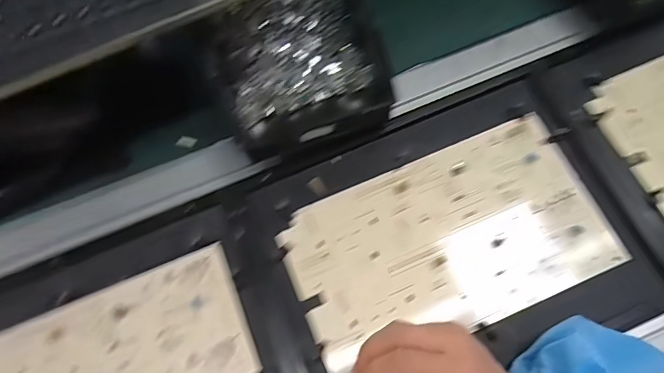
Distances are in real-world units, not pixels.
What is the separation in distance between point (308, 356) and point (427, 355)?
136 mm

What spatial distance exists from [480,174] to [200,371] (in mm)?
322

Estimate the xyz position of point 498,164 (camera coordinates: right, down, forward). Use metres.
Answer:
(0.169, -0.022, 0.448)

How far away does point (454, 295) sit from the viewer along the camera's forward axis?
0.407 m

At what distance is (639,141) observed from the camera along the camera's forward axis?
441 millimetres

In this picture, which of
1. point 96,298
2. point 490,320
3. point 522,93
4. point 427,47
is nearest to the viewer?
point 490,320

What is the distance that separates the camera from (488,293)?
1.318ft

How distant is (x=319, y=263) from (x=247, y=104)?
0.176 metres

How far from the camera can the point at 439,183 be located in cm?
45.0

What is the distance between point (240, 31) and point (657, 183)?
1.493ft

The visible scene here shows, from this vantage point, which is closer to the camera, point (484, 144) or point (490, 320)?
point (490, 320)

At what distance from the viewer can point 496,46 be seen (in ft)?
1.582

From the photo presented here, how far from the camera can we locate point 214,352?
0.410 metres

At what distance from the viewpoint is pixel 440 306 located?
0.404m

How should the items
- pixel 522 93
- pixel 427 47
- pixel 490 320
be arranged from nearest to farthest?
pixel 490 320, pixel 522 93, pixel 427 47

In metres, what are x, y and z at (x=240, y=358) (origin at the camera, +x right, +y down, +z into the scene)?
(-0.082, 0.155, 0.406)

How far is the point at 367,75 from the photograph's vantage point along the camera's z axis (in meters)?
0.470

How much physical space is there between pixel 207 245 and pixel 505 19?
1.577 ft

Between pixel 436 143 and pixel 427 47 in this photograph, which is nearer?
pixel 436 143

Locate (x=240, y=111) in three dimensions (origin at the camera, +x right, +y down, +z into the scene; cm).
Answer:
(-9.1, -7.5, 46.4)

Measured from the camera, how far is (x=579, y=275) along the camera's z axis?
1.303ft

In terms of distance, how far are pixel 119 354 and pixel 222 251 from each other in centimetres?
12.6

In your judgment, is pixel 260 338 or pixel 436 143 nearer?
pixel 260 338
